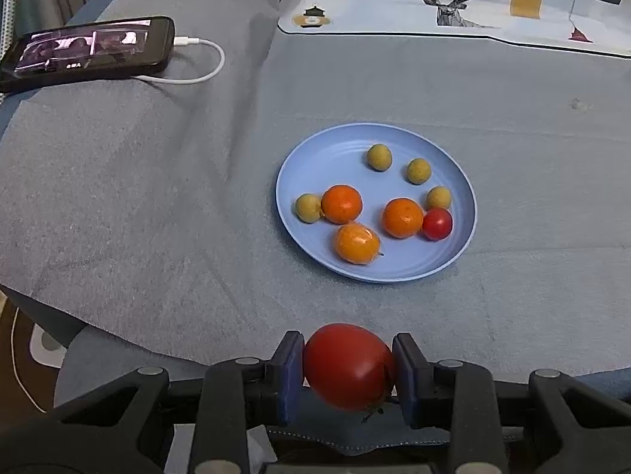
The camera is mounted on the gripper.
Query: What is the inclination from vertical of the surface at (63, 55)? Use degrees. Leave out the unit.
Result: 81
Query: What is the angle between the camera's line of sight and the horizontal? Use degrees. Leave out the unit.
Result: 57
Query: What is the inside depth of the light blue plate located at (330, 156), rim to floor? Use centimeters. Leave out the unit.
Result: 2.0
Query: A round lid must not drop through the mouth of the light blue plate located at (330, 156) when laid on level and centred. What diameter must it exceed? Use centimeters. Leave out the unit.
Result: 18.6
